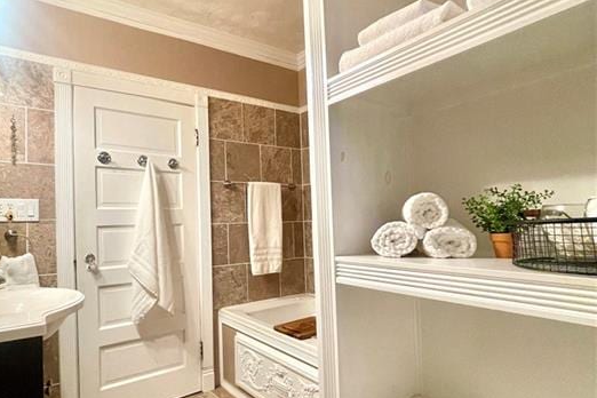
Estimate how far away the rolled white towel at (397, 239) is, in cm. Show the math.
Opposite edges: (370, 240), (418, 240)
Physical size ~ 11.5 cm
Size in the image = 418 - 370 = 48 px
Focal length ~ 330 px
Distance from the camera = focal length * physical size / size in the image = 330 * 11.5 / 48 = 79.1 cm
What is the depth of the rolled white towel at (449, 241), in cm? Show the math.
Opposite edges: (421, 241), (476, 241)
Physical size ~ 12.2 cm
Size in the image = 476 - 421 = 55 px
Distance from the camera = focal length * physical size / size in the image = 330 * 12.2 / 55 = 73.2 cm
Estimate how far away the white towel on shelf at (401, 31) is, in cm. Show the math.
Opposite edges: (338, 63), (457, 3)
Physical size ~ 28.1 cm
Size in the image = sqrt((457 - 338)**2 + (63 - 3)**2) = 133 px
Distance from the camera = focal length * physical size / size in the image = 330 * 28.1 / 133 = 69.7 cm
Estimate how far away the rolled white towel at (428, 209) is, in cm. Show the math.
Opposite edges: (401, 211), (449, 211)
Physical size ~ 11.1 cm
Size in the image = 449 - 401 = 48 px
Distance from the camera = focal length * physical size / size in the image = 330 * 11.1 / 48 = 76.3 cm
